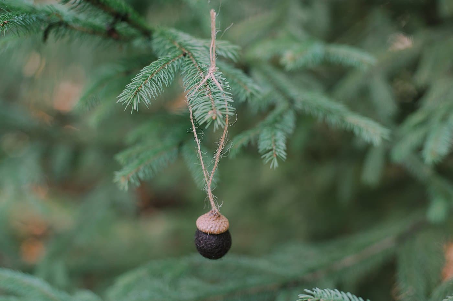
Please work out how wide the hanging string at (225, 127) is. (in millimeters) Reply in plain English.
The hanging string at (225, 127) is roughly 19 mm across.

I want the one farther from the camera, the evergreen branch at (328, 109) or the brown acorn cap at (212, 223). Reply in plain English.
Of the evergreen branch at (328, 109) and the brown acorn cap at (212, 223), the more distant from the viewpoint is the evergreen branch.

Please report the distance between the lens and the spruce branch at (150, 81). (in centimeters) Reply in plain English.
The spruce branch at (150, 81) has a depth from the camera of 19.9 cm.

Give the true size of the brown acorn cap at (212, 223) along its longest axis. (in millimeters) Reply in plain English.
Lengthwise, the brown acorn cap at (212, 223) comes in at around 19 mm.

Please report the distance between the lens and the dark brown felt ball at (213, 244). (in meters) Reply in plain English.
The dark brown felt ball at (213, 244) is at a depth of 0.223 m.

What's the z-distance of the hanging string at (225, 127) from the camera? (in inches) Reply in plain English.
The hanging string at (225, 127) has a depth from the camera of 7.6 in.

